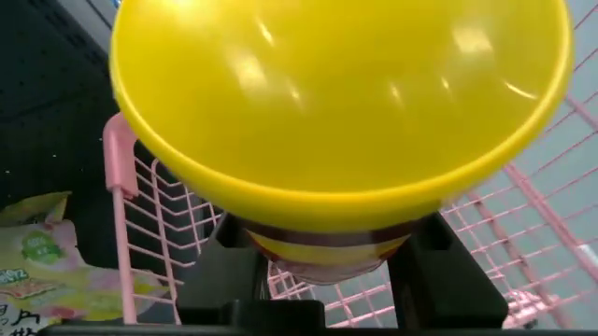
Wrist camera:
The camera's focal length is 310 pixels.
point column 70, row 41/point column 34, row 260 farther from lens ... Point column 70, row 41.
distance from camera to point column 72, row 286 ... 30.6 centimeters.
point column 55, row 310 camera distance ... 34.6 centimeters.
distance from camera to point column 106, row 299 ... 34.1 centimeters.
sensor-to-point column 32, row 264 distance ... 28.1 centimeters.
point column 54, row 314 depth value ... 35.3 centimeters.
